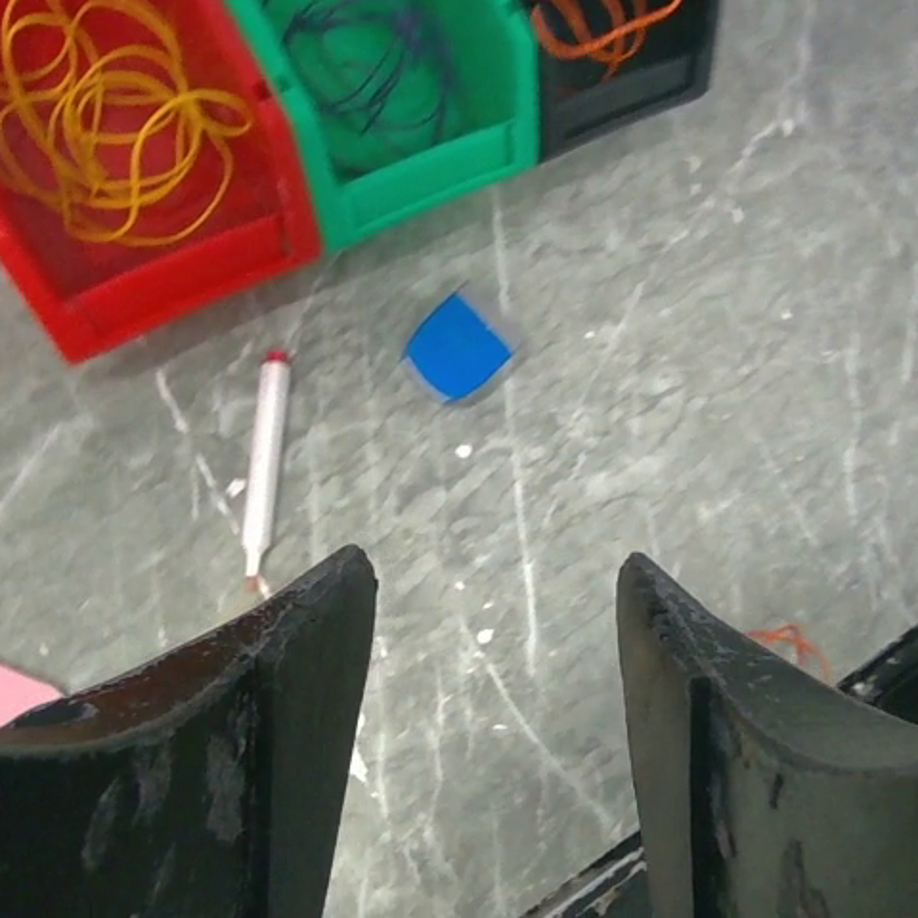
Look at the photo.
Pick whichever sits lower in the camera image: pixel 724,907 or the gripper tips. pixel 724,907
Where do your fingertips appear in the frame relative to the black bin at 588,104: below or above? below
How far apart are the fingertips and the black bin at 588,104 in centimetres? roughly 34.0 centimeters
